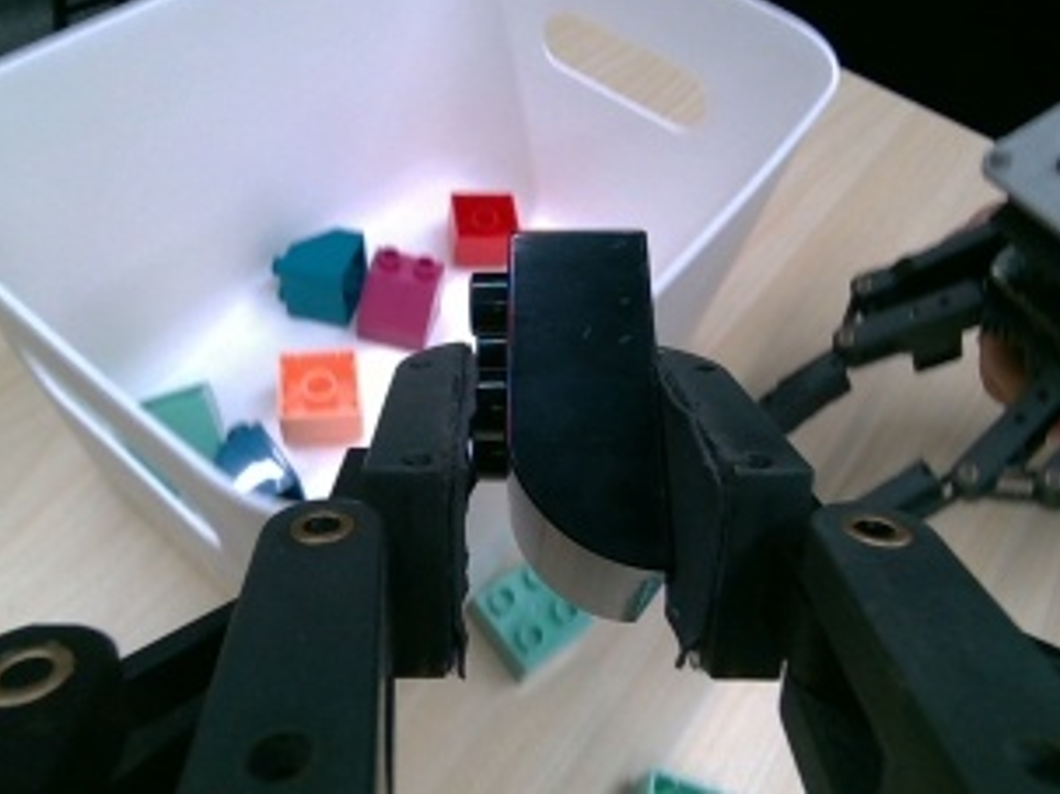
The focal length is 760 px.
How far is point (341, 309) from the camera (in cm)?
33.9
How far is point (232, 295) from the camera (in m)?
0.339
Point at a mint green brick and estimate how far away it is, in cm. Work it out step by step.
Location: (533, 624)
Edges: (490, 583), (557, 650)
Span in pixels = √((557 - 490)² + (650 - 583)²) = 95 px
Actual span ≈ 3.2 cm
Distance = focal length × actual span / span in pixels = 760 × 3.2 / 95 = 25.6 cm
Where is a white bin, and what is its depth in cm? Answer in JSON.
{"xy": [316, 89], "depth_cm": 31.2}
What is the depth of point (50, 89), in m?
0.222
